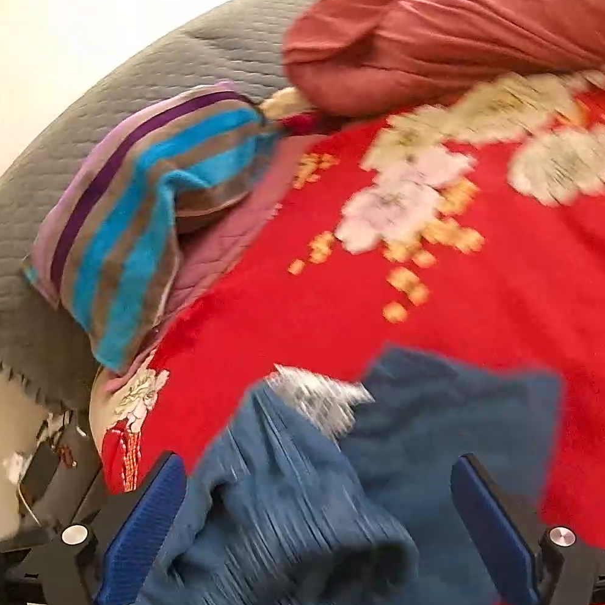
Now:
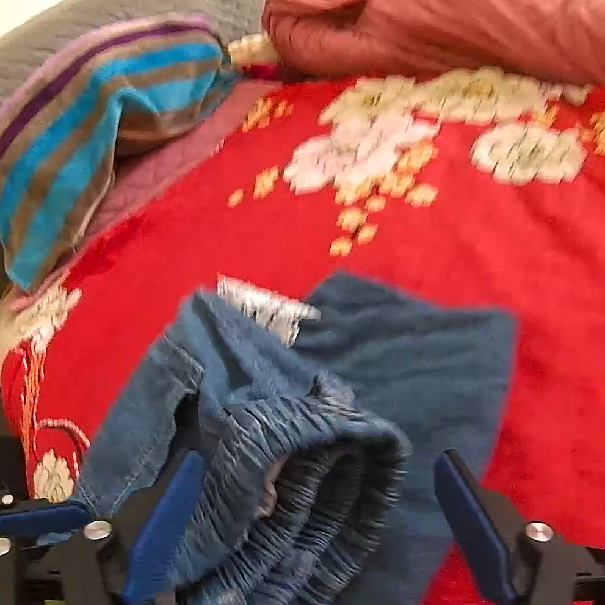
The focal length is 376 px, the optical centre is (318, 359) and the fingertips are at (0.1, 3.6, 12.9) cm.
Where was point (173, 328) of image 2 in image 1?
[234, 417]
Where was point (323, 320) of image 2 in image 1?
[376, 400]
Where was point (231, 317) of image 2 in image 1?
[274, 410]
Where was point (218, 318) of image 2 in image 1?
[264, 411]
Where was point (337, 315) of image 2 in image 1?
[390, 393]
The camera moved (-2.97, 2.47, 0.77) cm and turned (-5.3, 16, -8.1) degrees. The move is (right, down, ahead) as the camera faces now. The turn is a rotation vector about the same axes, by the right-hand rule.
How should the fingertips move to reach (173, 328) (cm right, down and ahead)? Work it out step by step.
Same point in image 1: (234, 417)
Lens distortion: too large to triangulate
Depth by eye ~ 18.9 cm
Right of the camera ~ -7.7 cm
Down from the camera ~ -1.7 cm
Offset = (right, down, depth) - fingertips = (-7.7, -1.7, 18.9) - (0.1, 3.6, 12.9) = (-7.8, -5.3, 6.0) cm
Between the fingers? no
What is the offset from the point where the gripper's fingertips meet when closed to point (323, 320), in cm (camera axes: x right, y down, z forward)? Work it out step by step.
Same point in image 1: (376, 400)
Lens distortion: small
Corrected for the turn = (376, 400) rotated by (5.3, -16, 8.1) degrees = (267, 365)
Parallax in x = 267 - 323 = -56 px
Pixels from centre = 267 - 318 = -51 px
Depth = (focal length * move right - pixels from centre * move ahead) / parallax = (376 * (-2.97) - (-51) * 0.77) / (-56) = (-1116.72 - (-39.27)) / (-56) = -1077.45 / (-56) = 19.2 cm
Right of the camera = (x - centre x) * depth / focal length = (323 - 318) * 19.2 / 376 = 0.3 cm
Down from the camera = (y - centre y) * depth / focal length = (320 - 359) * 19.2 / 376 = -2.0 cm
Offset = (right, down, depth) - fingertips = (0.3, -2.0, 19.2) - (0.1, 3.6, 12.9) = (0.2, -5.6, 6.3) cm
Between the fingers? no
